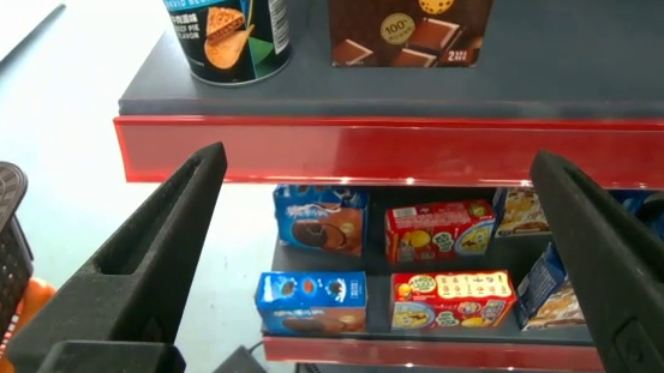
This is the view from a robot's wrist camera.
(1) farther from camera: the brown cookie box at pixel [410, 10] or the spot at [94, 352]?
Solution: the brown cookie box at pixel [410, 10]
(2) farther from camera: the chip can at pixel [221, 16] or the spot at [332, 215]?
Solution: the spot at [332, 215]
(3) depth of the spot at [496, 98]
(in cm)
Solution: approximately 20.6 cm
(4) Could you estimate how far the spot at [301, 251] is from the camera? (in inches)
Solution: approximately 23.2 in
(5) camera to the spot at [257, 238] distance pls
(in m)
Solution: approximately 1.221 m
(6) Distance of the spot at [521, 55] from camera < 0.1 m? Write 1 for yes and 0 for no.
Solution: 0
